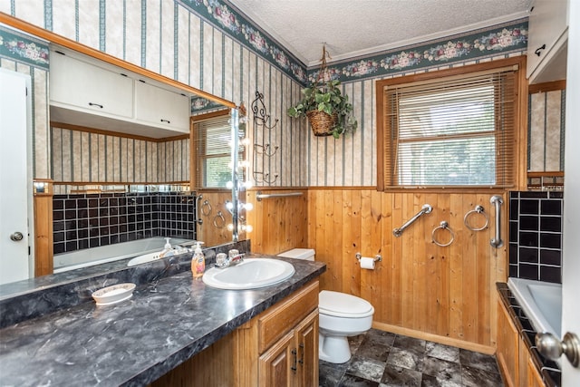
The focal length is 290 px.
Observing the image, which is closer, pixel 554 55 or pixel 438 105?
pixel 554 55

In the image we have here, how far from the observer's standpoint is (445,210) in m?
2.38

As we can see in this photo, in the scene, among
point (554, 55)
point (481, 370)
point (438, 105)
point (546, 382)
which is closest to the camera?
point (546, 382)

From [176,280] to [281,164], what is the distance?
1.40 m

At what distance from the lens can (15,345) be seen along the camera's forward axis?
0.87 m

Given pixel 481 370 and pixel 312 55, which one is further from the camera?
pixel 312 55

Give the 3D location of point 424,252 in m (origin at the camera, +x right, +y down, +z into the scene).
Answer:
(1.13, 0.50, 2.47)

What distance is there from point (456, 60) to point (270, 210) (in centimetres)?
192

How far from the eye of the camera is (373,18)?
6.98ft

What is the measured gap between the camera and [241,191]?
6.99ft

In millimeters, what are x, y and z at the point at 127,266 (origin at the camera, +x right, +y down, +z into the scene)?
(-768, 342, 1384)

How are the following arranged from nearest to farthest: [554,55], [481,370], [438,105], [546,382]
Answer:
1. [546,382]
2. [554,55]
3. [481,370]
4. [438,105]

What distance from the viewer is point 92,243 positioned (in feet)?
4.20

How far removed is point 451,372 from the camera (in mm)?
2021

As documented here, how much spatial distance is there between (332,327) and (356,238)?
0.93 m

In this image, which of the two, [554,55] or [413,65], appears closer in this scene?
[554,55]

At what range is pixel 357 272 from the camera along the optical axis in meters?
2.75

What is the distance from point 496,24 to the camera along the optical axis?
218 cm

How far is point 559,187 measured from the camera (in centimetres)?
193

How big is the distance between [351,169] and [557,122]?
1.48 m

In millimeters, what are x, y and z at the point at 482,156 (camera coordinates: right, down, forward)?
(1493, -288, 2271)

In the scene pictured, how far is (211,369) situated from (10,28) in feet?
4.98

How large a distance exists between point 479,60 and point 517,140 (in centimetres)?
69
